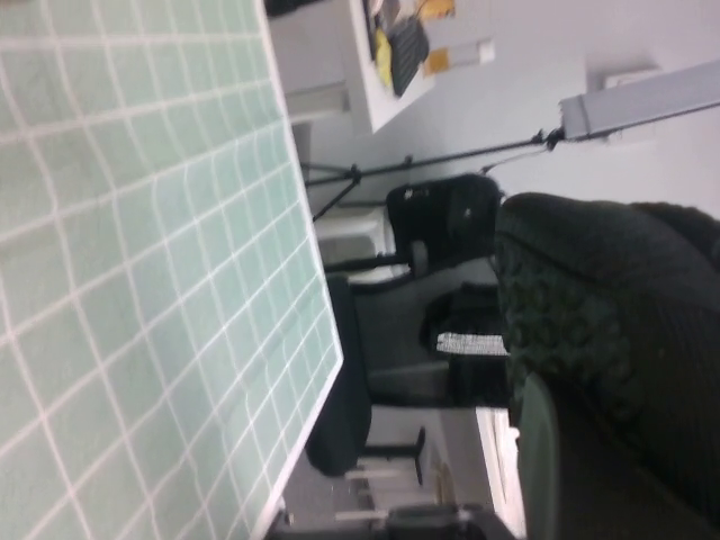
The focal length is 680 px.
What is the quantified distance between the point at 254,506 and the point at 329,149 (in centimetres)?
210.5

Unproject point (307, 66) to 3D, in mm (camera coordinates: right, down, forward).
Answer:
(-170, -748, 2392)

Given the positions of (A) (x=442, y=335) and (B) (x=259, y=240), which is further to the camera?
(A) (x=442, y=335)

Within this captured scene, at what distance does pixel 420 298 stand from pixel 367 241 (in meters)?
0.457

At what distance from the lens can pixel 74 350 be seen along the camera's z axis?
12.45 inches

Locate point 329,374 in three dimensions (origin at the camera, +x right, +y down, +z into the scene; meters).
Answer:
(-0.026, 0.092, 0.658)

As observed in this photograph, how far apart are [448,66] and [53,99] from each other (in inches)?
66.34

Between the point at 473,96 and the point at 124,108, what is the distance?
2107 millimetres

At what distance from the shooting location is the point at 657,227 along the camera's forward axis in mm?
112

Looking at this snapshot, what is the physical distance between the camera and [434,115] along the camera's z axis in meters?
2.385

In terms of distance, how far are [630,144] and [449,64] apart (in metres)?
0.788

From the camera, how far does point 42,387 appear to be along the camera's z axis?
0.294 metres

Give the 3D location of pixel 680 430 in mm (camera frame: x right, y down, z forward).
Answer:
(42, 19, 88)

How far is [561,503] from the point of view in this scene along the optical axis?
2.74 inches

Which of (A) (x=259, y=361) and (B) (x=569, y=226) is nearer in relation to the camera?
(B) (x=569, y=226)

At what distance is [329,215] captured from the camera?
2.375m

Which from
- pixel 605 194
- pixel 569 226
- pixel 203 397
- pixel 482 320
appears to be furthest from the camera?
pixel 605 194

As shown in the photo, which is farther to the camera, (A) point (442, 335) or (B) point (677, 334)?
(A) point (442, 335)

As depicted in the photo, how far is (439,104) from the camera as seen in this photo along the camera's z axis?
236.9cm

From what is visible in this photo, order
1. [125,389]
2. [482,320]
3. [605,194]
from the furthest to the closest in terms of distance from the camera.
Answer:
[605,194] → [482,320] → [125,389]

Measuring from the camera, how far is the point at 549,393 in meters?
0.103

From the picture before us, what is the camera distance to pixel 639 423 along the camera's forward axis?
0.307 feet

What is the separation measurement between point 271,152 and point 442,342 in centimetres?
128.3
